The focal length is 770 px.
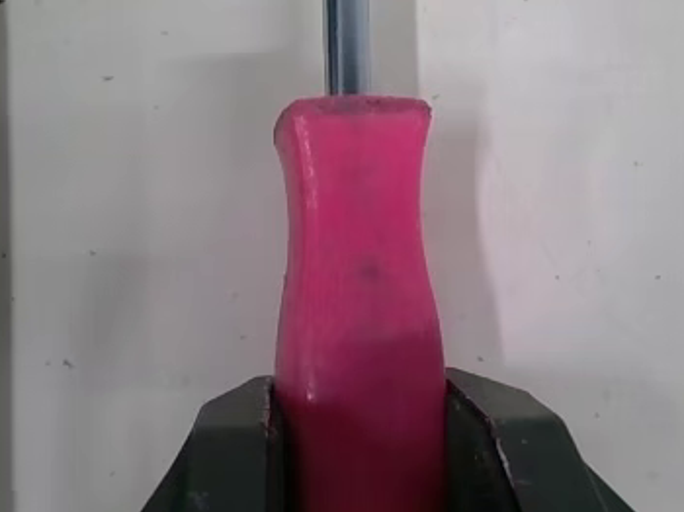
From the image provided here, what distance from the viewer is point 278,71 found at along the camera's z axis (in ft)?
0.36

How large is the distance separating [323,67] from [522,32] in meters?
0.03

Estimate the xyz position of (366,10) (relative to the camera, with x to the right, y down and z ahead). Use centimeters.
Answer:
(0.3, -3.3, 10.8)

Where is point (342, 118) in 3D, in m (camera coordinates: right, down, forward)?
(0.000, -0.016, 0.088)

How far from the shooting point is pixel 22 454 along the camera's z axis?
0.327 feet

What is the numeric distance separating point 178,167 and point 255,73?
1.7 centimetres

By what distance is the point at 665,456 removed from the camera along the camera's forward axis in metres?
0.10

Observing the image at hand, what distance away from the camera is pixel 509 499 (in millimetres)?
67

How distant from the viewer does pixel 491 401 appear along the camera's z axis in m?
0.08

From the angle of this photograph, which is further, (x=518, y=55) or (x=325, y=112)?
(x=518, y=55)

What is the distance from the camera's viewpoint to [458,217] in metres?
0.11

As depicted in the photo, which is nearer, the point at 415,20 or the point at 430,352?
the point at 430,352

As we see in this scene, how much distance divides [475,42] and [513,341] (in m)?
0.04

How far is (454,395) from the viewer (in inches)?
3.52

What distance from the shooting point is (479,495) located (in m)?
0.07

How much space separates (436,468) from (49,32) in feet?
0.26

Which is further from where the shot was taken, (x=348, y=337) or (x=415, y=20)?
(x=415, y=20)

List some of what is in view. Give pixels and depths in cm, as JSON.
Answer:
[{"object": "screwdriver", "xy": [354, 217], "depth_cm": 8.8}]
